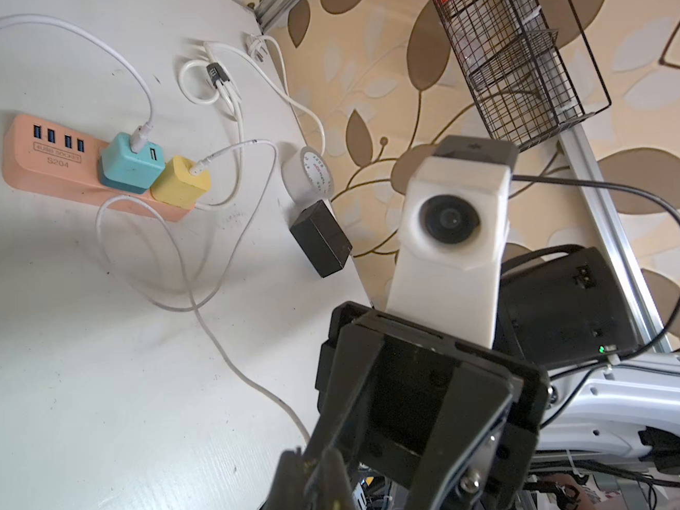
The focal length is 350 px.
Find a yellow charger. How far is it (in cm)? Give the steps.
Pixel: (179, 186)
Edges: (171, 205), (193, 163)
Span in pixels = sqrt((193 - 171)**2 + (205 - 163)**2) = 47 px
Physical span ~ 4.7 cm
Depth = focal length * physical span / span in pixels = 350 * 4.7 / 47 = 35.0 cm
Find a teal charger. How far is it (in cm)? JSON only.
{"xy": [131, 171], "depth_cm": 30.0}
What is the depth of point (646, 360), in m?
0.31
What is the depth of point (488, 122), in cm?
56.0
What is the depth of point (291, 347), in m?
0.48
